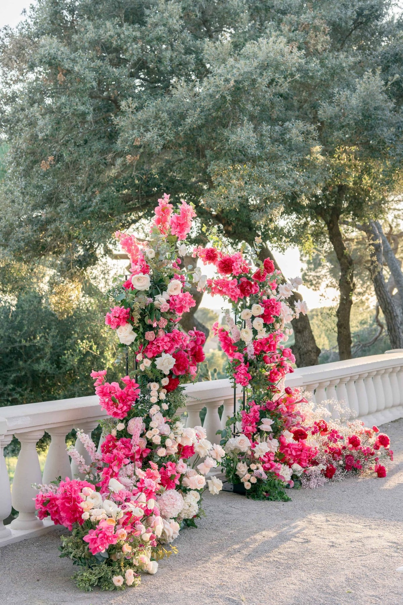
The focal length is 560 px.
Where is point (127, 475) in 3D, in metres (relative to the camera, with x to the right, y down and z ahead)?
(-0.38, 0.89, 2.90)

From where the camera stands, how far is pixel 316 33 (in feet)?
28.1

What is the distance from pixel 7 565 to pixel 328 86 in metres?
8.27

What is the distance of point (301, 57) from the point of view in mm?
8328

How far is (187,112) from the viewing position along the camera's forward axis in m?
7.60

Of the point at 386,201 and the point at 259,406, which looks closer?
the point at 259,406

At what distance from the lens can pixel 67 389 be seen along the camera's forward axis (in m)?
12.5

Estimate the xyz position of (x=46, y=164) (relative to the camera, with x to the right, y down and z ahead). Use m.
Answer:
(-2.23, -1.98, 8.09)

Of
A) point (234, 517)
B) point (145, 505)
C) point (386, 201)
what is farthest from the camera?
point (386, 201)

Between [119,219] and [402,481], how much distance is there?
20.0 ft

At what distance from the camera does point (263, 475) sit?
3811 mm

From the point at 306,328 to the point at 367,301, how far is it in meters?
7.30

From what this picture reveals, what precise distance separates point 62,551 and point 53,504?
0.23 meters

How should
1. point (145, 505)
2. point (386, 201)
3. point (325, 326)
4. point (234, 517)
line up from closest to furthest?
point (145, 505), point (234, 517), point (386, 201), point (325, 326)

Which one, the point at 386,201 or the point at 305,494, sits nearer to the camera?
the point at 305,494

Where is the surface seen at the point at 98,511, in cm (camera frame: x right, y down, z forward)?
(-45, 91, 245)

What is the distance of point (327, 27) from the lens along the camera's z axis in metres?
8.78

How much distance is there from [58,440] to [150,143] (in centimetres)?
512

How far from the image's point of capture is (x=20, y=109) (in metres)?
8.33

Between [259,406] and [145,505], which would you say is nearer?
[145,505]

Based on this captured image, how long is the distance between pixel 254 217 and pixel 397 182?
112 inches

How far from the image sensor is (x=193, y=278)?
319 centimetres

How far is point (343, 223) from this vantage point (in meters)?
12.9
